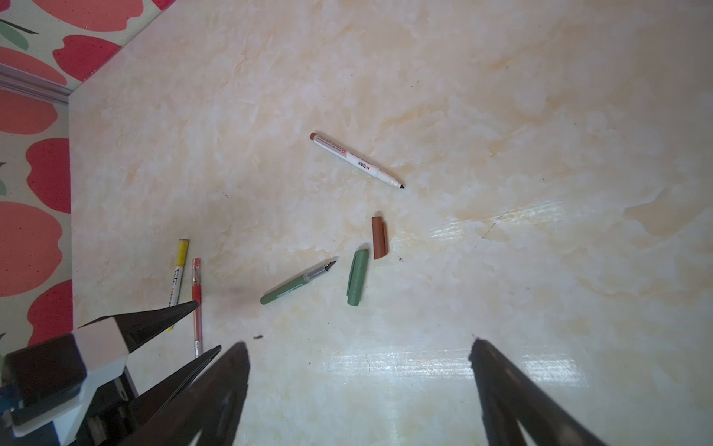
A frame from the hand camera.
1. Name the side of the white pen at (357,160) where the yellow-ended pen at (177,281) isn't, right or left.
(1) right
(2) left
(1) right
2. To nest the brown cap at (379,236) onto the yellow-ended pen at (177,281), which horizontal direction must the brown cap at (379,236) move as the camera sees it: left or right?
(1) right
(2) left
(2) left
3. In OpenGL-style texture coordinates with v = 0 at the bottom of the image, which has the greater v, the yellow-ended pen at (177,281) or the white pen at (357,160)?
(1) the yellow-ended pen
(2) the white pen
(2) the white pen
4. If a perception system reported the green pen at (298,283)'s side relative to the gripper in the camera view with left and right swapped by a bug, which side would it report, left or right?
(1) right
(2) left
(1) right
